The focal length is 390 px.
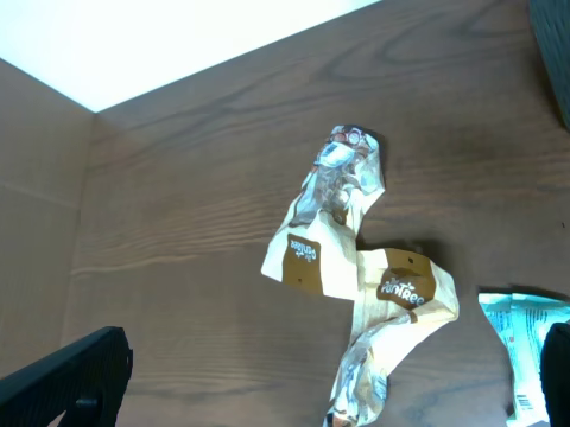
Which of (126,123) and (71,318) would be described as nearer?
(71,318)

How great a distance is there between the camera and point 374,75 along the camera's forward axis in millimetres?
539

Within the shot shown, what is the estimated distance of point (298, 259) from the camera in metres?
0.477

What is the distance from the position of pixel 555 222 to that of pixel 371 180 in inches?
7.93

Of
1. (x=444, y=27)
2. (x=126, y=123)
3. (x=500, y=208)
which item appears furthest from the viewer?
(x=126, y=123)

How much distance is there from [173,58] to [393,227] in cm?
49.5

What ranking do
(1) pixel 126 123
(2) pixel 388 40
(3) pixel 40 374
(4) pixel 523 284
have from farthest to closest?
(1) pixel 126 123 > (2) pixel 388 40 > (4) pixel 523 284 > (3) pixel 40 374

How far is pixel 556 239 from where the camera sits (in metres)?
0.379

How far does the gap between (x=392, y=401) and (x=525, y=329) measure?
16.1 cm

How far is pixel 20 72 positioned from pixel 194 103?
1.041 feet

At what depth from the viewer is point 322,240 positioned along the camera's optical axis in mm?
443

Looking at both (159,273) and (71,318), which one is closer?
(159,273)

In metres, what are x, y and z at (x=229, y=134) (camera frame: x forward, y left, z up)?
(0.638, 0.089, 0.129)

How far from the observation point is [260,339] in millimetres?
506

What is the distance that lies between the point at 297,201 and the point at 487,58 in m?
0.305

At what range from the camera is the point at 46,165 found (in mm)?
731

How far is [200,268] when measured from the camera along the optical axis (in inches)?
23.12

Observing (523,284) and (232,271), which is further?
(232,271)

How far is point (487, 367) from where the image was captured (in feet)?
1.237

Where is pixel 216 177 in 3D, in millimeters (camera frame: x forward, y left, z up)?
(624, 107, 58)

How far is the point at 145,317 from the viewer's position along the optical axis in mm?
610

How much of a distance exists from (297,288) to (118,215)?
38.7 cm

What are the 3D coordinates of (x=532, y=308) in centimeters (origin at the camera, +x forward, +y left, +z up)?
(34.3, -23.1, -8.9)
